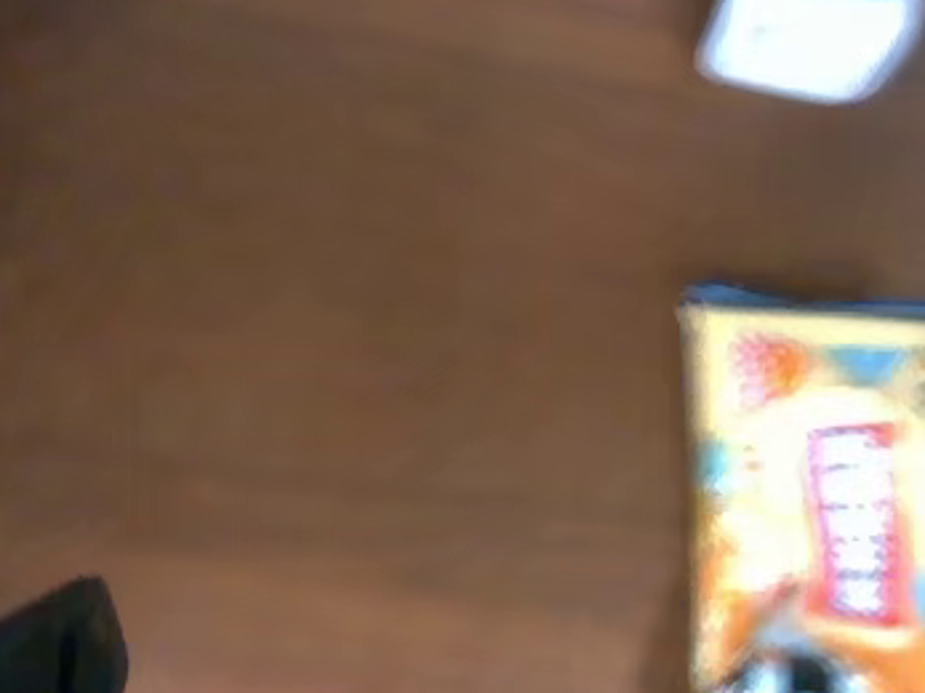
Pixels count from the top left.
To line the gripper up with the packet located at (x=833, y=387), it needs to move 13.3 cm to the right.
Measured along the approach axis, the fingertips are short of the packet located at (x=833, y=387) by 28.0 cm.
